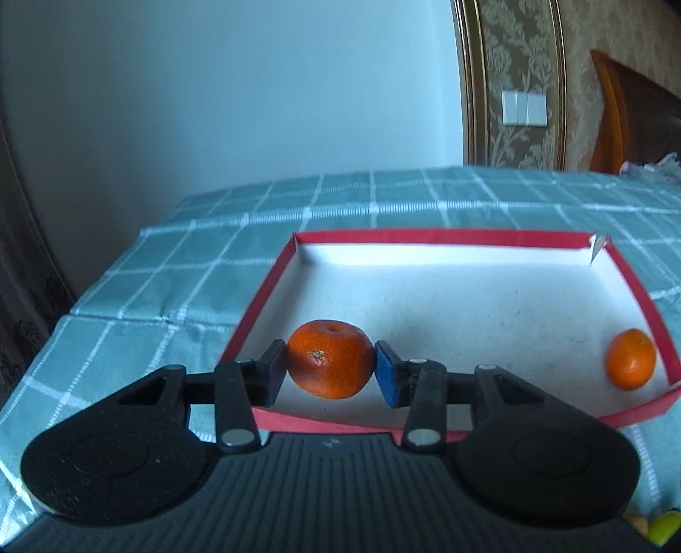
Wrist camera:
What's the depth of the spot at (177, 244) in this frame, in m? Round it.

0.41 metres.

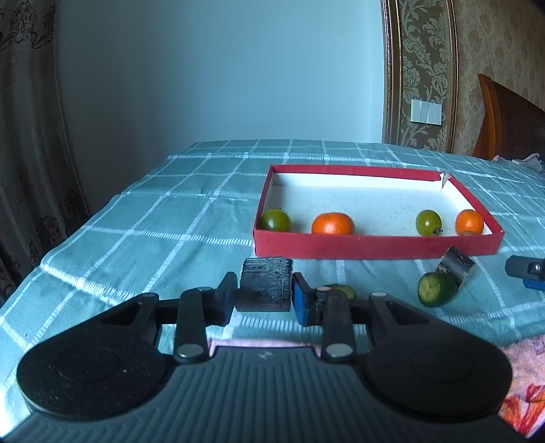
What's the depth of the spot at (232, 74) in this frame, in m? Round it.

0.76 metres.

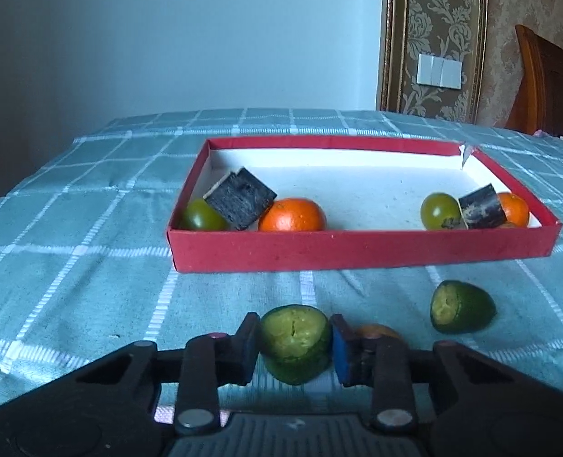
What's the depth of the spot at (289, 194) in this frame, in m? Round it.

0.31 metres.

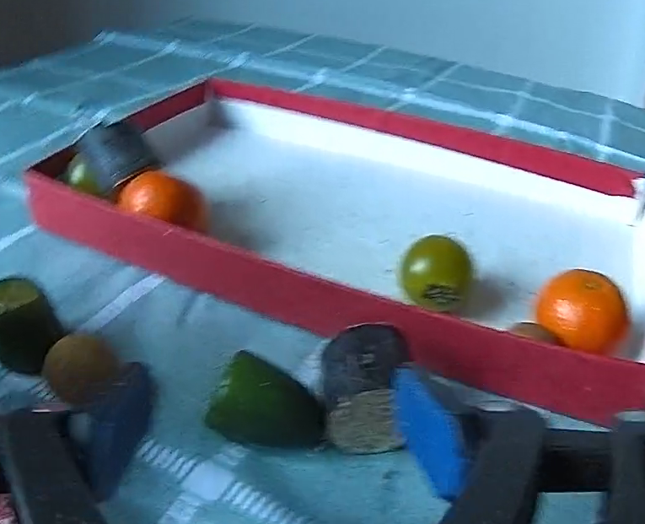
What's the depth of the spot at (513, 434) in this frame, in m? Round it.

0.09 metres.

